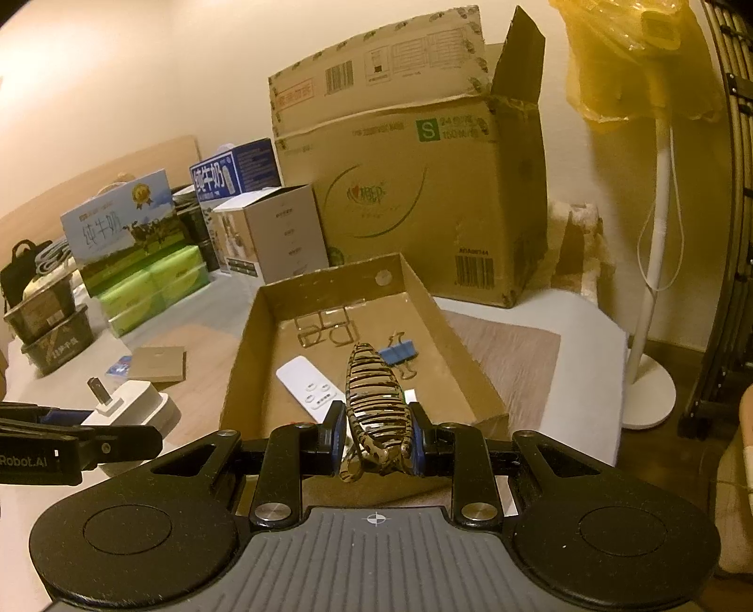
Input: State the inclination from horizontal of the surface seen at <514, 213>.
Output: About 88°
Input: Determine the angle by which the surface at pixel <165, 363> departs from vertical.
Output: About 65°
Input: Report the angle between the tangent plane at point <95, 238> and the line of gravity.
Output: About 1°
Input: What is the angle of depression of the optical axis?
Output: About 29°
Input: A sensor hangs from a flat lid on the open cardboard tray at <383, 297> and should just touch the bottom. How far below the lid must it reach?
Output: About 60 mm
